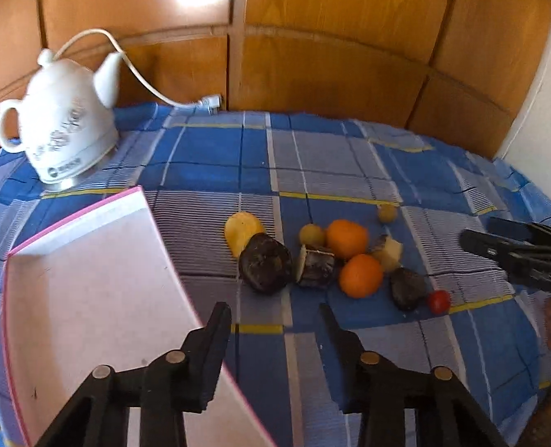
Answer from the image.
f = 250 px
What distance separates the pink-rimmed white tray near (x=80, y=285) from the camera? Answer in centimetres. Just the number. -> 18.1
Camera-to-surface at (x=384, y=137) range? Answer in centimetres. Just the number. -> 43.7
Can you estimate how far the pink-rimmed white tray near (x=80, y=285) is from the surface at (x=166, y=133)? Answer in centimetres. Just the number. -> 26.6
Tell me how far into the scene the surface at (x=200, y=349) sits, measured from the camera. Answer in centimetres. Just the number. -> 7.6
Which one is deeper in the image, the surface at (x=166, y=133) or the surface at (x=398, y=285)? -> surface at (x=166, y=133)
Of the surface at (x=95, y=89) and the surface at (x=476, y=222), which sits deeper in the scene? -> surface at (x=476, y=222)
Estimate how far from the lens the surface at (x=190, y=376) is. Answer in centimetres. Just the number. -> 6.6
